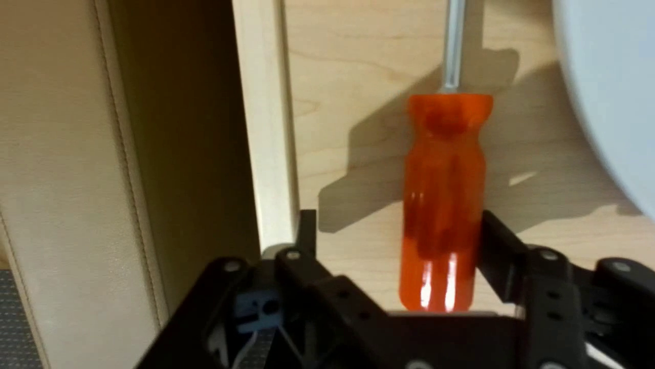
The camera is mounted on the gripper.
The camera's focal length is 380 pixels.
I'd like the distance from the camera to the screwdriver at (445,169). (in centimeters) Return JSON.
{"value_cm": 13.4}
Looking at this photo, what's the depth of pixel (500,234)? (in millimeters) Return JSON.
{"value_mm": 139}
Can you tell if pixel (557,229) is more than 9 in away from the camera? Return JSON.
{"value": false}
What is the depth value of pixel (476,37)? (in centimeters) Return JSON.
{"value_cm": 13.7}
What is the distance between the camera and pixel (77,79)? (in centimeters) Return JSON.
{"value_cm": 20.2}
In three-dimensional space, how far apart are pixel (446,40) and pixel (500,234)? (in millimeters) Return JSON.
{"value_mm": 74}
